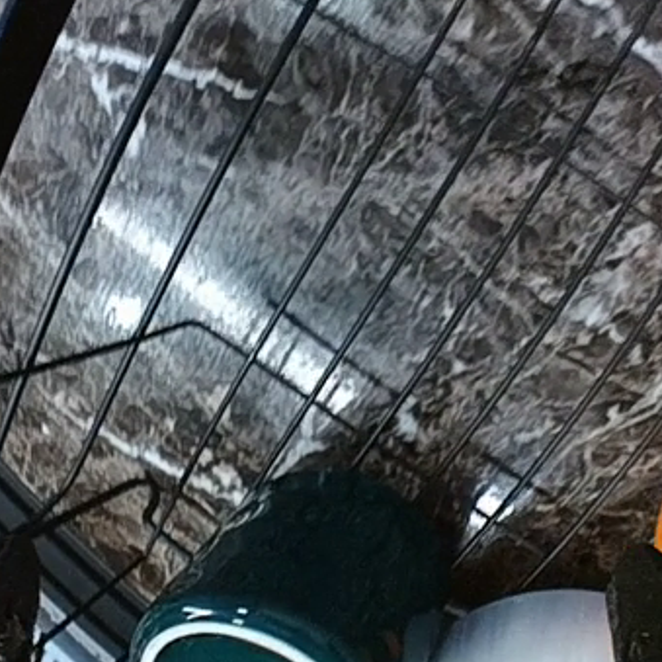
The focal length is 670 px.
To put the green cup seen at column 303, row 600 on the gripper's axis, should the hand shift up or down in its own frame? Down
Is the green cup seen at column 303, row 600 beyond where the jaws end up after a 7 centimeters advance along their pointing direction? No
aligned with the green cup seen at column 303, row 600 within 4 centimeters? No
